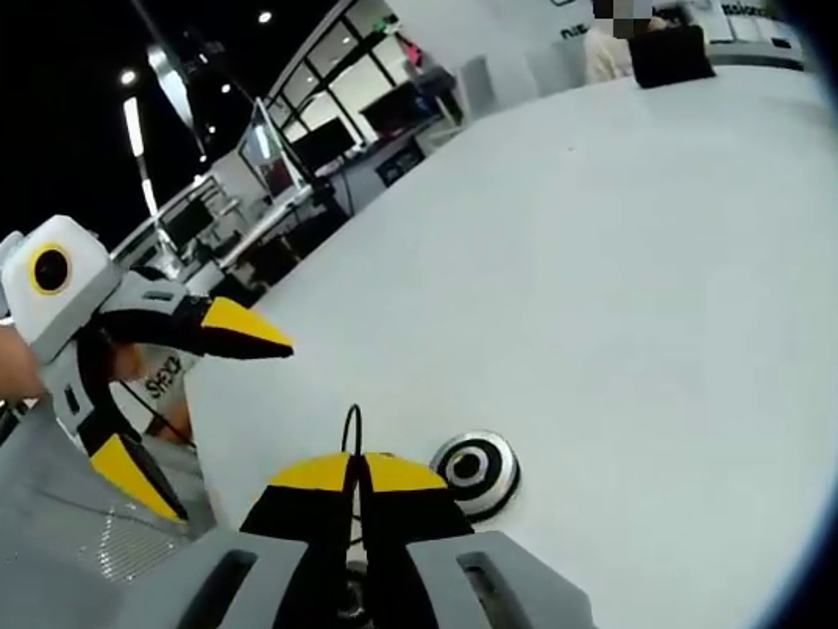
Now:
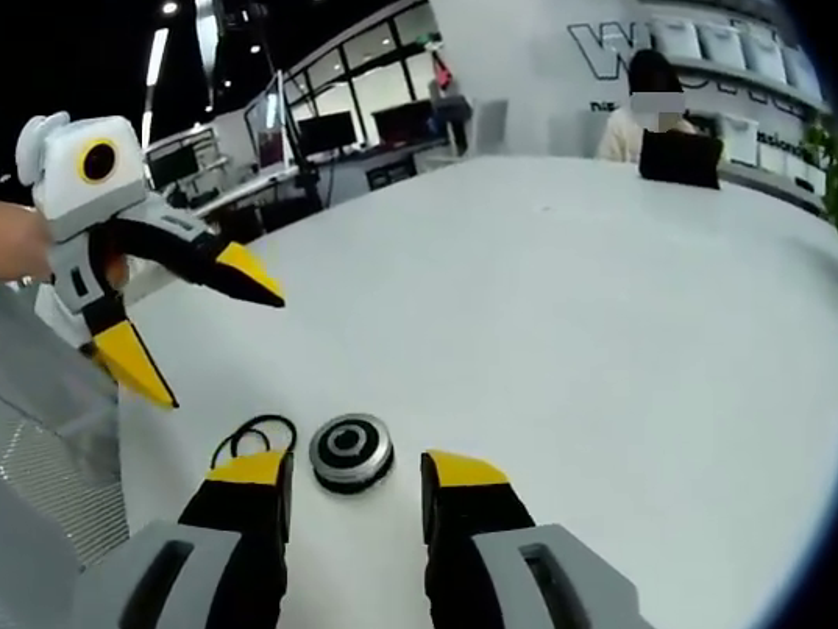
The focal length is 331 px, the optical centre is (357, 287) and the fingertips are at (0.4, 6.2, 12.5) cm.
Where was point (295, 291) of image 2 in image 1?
[329, 317]
